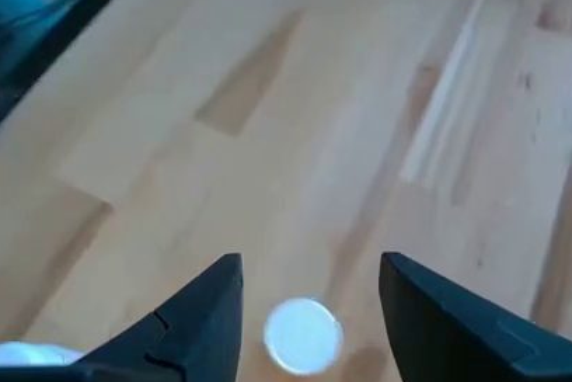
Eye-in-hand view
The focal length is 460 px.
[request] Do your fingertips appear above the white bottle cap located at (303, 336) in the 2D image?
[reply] yes
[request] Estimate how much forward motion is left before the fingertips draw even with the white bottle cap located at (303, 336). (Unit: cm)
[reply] 3.9
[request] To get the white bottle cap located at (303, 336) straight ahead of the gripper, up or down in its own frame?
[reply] down
